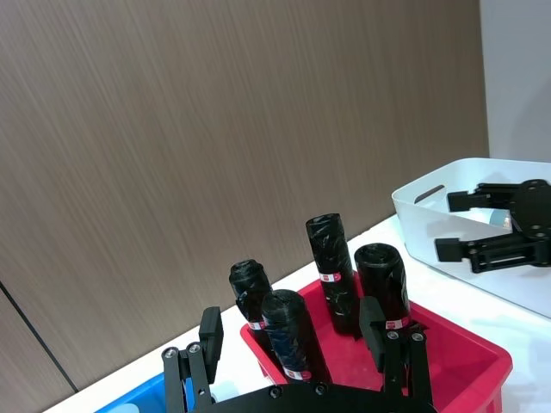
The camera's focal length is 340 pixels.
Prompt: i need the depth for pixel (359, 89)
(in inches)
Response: About 25.5in from the camera.

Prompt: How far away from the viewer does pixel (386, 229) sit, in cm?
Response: Maybe 70.3cm.

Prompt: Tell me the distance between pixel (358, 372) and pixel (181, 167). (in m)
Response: 0.377m

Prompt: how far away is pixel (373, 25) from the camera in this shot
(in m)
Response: Estimated at 0.633m.

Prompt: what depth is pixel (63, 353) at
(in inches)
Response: 19.5in.

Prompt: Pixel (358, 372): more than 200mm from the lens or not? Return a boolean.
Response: True

